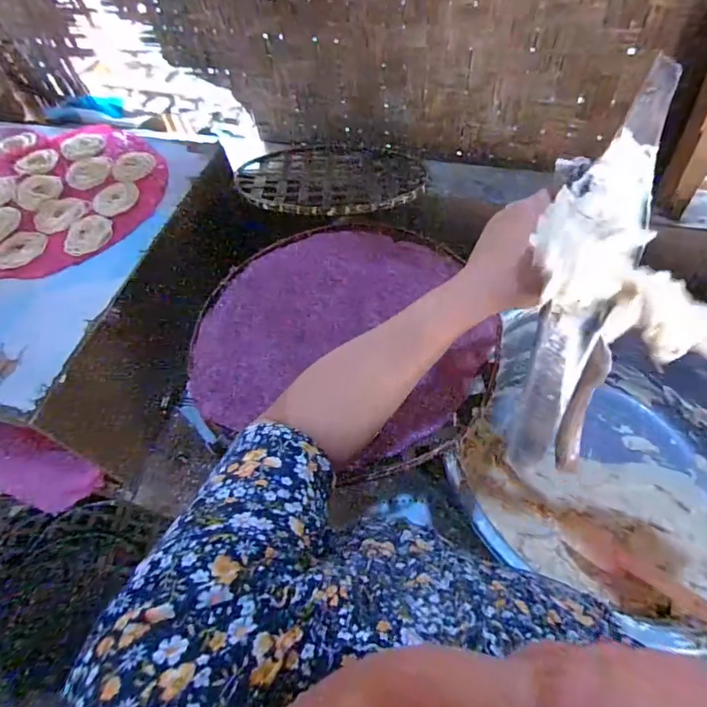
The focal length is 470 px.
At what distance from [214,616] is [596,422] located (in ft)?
2.155

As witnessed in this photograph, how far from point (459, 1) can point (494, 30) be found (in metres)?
0.067

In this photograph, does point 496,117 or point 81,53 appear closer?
point 496,117

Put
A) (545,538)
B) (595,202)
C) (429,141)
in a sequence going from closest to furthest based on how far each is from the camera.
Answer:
1. (595,202)
2. (545,538)
3. (429,141)

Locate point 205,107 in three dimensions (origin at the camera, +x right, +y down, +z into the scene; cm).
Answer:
(-35.4, -58.6, 112.3)

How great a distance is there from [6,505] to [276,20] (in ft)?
4.302

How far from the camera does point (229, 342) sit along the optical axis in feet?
1.979

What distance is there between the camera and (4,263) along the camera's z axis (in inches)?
26.90

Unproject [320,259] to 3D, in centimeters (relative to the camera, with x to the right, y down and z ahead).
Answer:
(-4.6, -13.3, 66.7)

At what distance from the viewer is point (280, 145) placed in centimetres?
100.2

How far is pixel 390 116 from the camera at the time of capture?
89.9 centimetres

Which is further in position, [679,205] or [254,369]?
[679,205]

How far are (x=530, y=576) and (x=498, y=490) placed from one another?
23.4 centimetres

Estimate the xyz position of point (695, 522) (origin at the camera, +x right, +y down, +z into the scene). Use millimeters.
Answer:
(404, 200, 552)

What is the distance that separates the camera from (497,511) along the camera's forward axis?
579 mm

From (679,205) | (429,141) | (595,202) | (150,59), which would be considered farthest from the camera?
(150,59)

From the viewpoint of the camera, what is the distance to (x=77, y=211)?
2.381ft

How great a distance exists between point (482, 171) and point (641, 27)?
30.9 centimetres

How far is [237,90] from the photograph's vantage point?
37.76 inches

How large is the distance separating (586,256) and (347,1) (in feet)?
2.397

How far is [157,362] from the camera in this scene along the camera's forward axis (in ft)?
2.388

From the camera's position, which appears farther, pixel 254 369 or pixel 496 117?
pixel 496 117

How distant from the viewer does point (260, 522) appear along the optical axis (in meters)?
0.272
